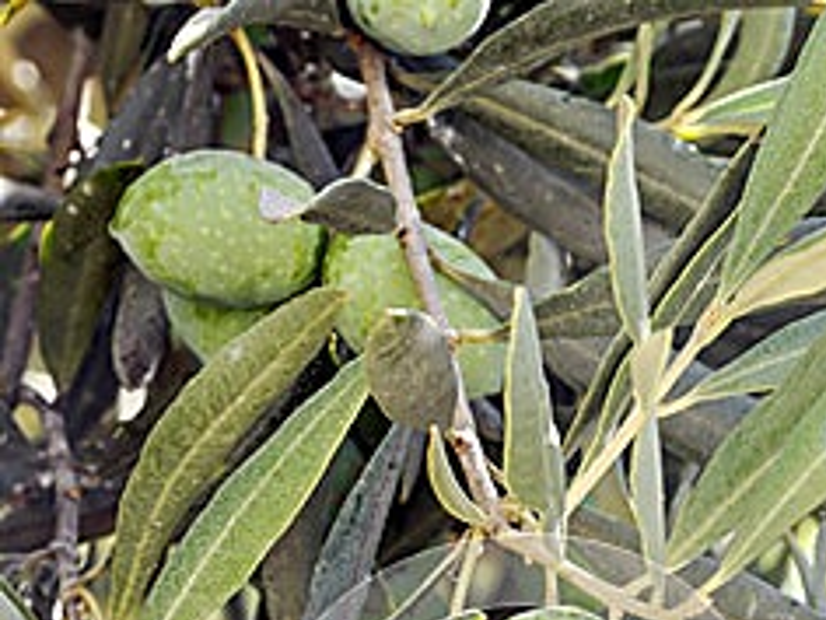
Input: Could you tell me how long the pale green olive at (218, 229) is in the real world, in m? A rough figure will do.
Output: 0.03 meters
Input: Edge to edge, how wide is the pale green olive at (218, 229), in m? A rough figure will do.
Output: 0.02 meters
